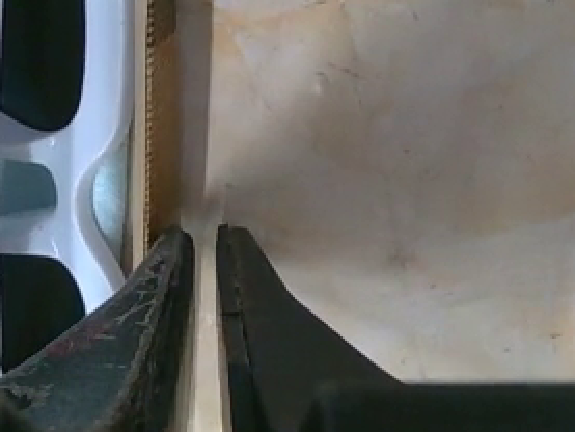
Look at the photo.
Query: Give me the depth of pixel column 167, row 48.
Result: 5.3 in
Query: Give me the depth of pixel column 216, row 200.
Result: 5.9 in
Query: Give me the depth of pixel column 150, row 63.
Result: 5.1 in
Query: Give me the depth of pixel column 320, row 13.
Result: 5.1 in
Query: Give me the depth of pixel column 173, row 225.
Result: 6.0 in
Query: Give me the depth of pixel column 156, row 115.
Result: 5.3 in
